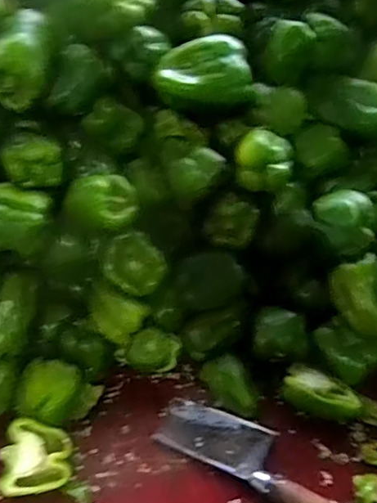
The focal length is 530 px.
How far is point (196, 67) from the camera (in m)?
0.621
